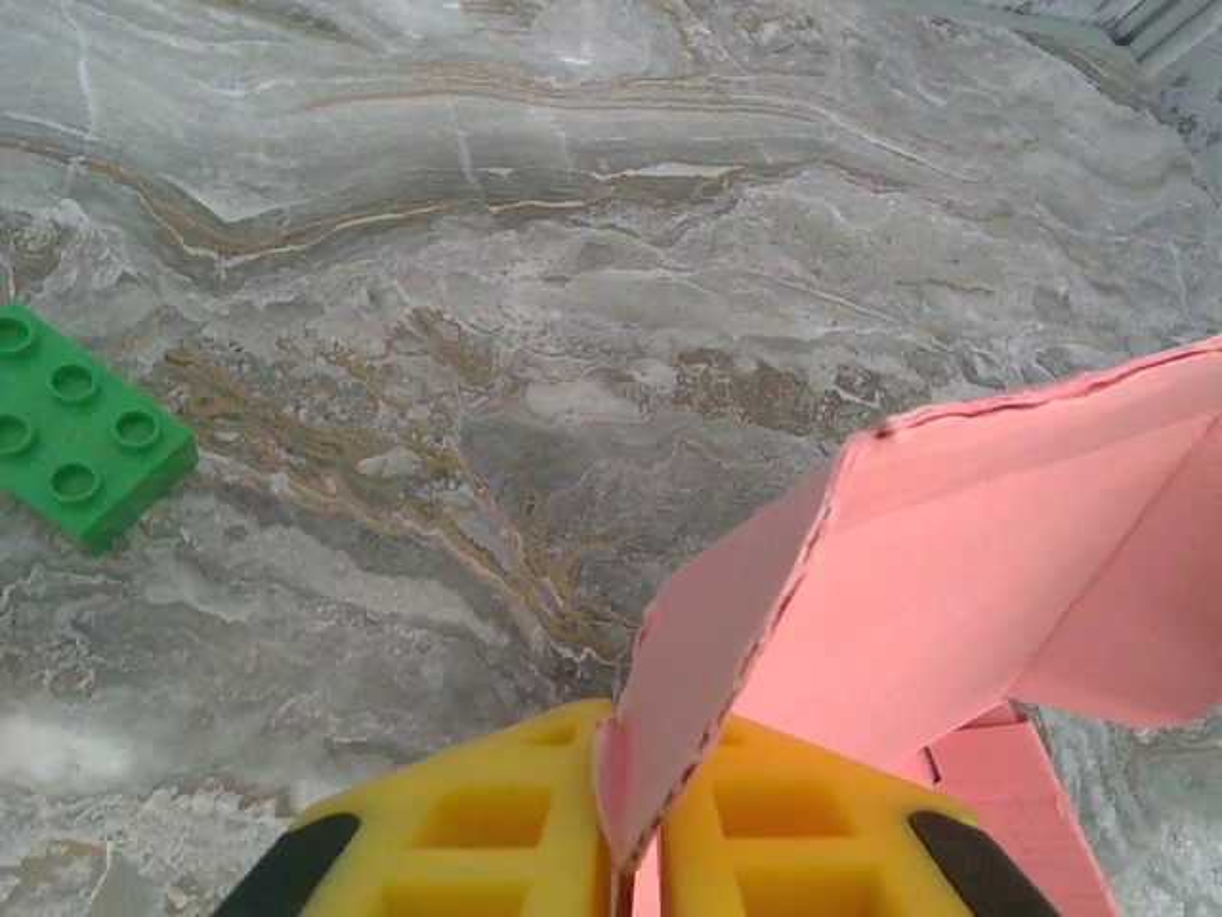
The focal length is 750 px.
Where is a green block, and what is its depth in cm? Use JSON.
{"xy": [90, 449], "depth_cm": 16.0}
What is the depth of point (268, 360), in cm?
20.2
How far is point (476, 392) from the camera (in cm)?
22.5
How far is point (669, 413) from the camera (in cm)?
25.2
